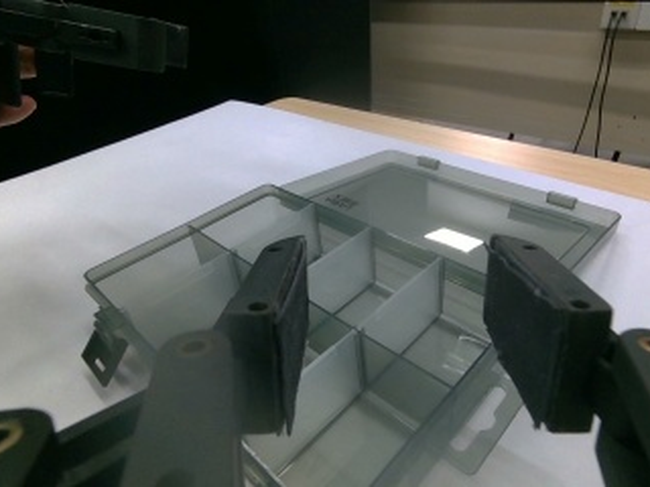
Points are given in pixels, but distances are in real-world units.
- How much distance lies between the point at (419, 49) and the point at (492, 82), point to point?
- 29.2cm
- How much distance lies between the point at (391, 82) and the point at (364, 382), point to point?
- 165.3cm
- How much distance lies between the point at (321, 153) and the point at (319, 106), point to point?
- 22.9cm
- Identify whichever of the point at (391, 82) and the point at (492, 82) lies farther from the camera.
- The point at (391, 82), I'd say.
